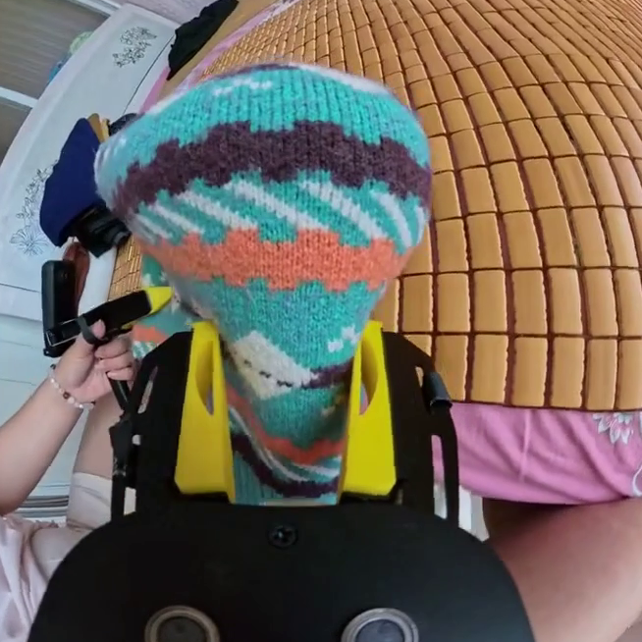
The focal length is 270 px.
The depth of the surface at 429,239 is 179 millimetres.
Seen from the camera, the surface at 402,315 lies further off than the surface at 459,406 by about 30 millimetres.
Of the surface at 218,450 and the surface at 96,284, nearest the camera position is the surface at 218,450.
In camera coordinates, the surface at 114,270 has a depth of 591 millimetres.
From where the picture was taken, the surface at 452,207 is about 172 millimetres away.
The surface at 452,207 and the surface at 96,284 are 771 millimetres apart.
